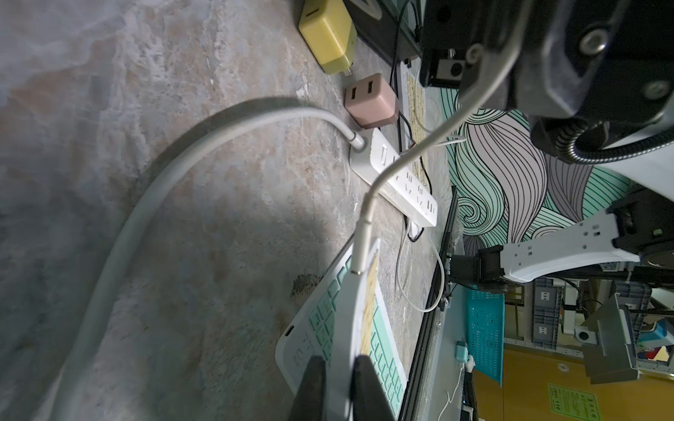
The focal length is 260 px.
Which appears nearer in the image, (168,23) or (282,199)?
(168,23)

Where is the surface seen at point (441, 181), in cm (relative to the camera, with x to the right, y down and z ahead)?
(25.8, -6.6, 64.0)

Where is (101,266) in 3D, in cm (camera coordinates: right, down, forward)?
(-9.1, 2.0, 9.9)

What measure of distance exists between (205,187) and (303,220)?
78 mm

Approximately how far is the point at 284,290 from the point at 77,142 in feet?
0.41

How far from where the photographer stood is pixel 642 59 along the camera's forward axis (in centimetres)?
9.3

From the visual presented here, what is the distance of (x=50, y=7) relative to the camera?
0.302ft

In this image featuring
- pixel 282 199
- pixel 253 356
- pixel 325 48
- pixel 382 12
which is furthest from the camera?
pixel 382 12

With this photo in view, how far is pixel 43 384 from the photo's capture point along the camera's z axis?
0.276ft

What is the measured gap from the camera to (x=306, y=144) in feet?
0.67

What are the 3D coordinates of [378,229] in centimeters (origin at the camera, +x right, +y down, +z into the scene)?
(5.1, 2.3, 31.6)

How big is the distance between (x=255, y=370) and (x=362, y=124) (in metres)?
0.23

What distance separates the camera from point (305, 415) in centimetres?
6.4

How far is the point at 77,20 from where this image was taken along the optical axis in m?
0.10

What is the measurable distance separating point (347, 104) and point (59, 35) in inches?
7.77

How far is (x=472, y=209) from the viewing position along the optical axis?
84.2cm

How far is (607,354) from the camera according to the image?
2.241 feet

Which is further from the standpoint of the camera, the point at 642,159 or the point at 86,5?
the point at 642,159

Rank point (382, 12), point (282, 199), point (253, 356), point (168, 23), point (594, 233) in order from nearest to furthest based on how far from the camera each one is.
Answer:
point (168, 23) → point (253, 356) → point (282, 199) → point (382, 12) → point (594, 233)

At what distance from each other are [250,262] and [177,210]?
5.0 cm

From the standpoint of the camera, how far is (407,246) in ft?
1.32

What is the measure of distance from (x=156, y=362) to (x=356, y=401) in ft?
0.31

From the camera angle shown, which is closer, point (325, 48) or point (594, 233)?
point (325, 48)
